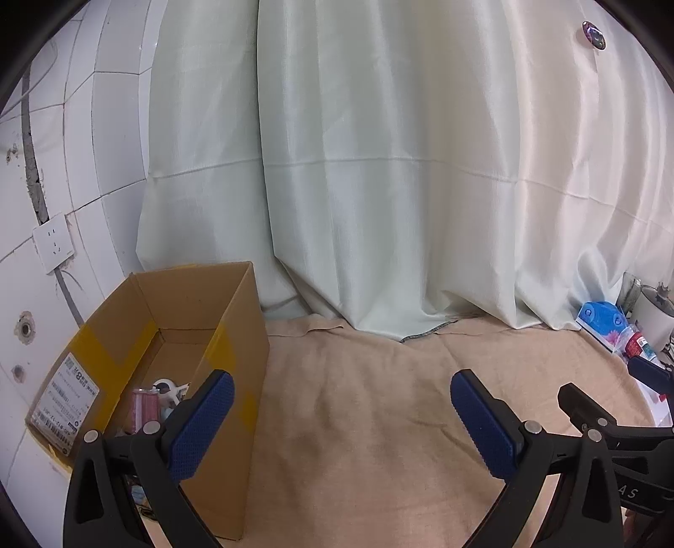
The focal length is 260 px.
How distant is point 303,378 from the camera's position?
380 millimetres

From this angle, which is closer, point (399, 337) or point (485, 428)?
point (485, 428)

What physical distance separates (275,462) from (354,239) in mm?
333

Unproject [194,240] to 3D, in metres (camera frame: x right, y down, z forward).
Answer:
(-0.220, -0.080, 0.339)

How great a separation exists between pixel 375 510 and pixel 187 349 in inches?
16.08

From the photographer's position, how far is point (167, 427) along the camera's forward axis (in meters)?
0.062

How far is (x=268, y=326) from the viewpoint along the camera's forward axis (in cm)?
48.0

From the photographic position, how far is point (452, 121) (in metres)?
0.269

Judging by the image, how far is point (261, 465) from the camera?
10.12 inches

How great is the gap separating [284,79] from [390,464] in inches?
19.15

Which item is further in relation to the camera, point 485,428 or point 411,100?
point 411,100

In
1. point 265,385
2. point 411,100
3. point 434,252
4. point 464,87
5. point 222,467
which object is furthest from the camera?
point 434,252

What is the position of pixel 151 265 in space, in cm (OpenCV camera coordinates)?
(-32.4, -4.8, 35.3)

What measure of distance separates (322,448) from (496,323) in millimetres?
390

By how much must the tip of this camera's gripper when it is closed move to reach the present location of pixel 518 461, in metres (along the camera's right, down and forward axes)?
(0.052, 0.015, -0.080)

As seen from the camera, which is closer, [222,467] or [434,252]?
[222,467]

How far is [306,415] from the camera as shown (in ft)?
1.067

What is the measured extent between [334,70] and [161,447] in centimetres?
38.9

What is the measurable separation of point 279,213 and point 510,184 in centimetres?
32.3

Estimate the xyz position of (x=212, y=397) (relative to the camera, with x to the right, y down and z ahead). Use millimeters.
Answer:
(-49, 39, 83)

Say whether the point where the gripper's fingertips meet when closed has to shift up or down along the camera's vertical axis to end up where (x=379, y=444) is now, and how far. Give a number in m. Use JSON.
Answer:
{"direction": "down", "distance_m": 0.154}

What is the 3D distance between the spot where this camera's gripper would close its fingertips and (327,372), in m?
0.274

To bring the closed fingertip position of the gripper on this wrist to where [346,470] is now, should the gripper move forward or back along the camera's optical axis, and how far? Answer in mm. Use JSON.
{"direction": "forward", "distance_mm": 125}

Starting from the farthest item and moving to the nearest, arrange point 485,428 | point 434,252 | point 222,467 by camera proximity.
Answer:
point 434,252, point 222,467, point 485,428

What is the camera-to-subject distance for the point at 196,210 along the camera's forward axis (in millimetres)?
310

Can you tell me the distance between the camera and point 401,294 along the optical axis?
18.42 inches

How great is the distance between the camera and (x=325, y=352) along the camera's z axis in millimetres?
425
